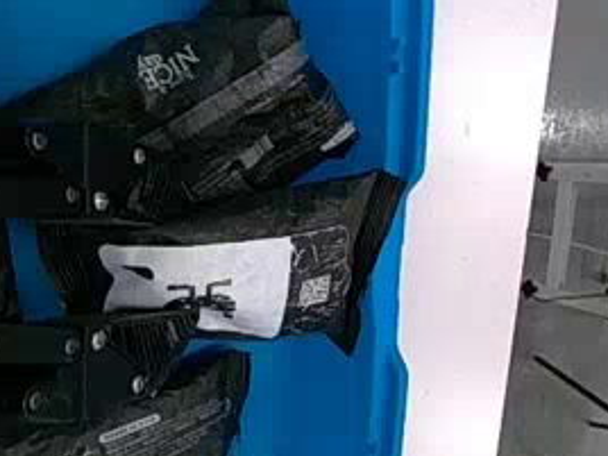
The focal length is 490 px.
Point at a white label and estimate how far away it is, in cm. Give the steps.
Location: (241, 268)
Opposite edges: (112, 288), (289, 288)
Size in pixels = 289 − 112 = 177 px
Real size ≈ 6.1 cm
Depth = focal length × real size / size in pixels = 490 × 6.1 / 177 = 16.9 cm
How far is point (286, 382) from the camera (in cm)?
27.7
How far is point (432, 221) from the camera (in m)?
0.317
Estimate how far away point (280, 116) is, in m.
0.193
